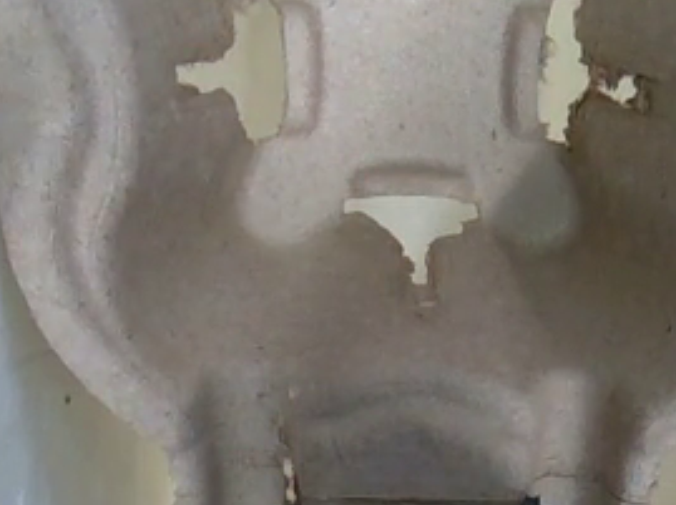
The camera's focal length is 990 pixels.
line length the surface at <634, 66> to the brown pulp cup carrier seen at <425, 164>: 33 millimetres
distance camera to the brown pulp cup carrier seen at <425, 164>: 151 millimetres
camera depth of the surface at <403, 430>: 137 millimetres
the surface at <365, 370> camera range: 139 millimetres
